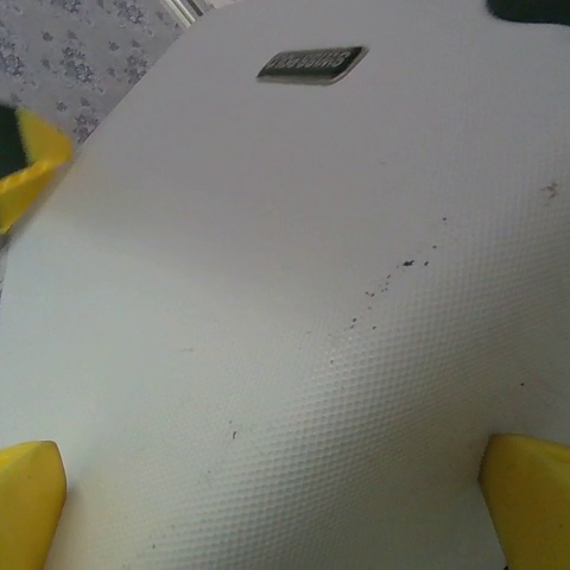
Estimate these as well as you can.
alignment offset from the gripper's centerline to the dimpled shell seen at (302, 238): right by 0.7 cm / up by 3.7 cm
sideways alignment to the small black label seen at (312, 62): right by 1.5 cm
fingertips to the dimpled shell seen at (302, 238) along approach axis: 2.8 cm
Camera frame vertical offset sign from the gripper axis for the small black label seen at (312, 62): up
